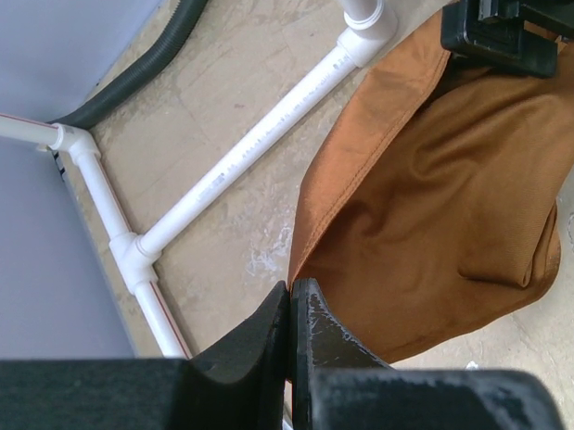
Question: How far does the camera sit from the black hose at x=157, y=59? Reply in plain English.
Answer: The distance between the lens and the black hose at x=157, y=59 is 474 millimetres.

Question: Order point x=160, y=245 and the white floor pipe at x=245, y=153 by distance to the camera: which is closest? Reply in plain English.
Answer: For point x=160, y=245 versus the white floor pipe at x=245, y=153, closer to the camera is the white floor pipe at x=245, y=153.

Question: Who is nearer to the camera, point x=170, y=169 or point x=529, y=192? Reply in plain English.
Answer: Comparing how far point x=170, y=169 and point x=529, y=192 are from the camera, the nearer is point x=529, y=192.

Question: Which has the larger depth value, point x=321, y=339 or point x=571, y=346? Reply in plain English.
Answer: Given point x=321, y=339 and point x=571, y=346, the farther one from the lens is point x=571, y=346.

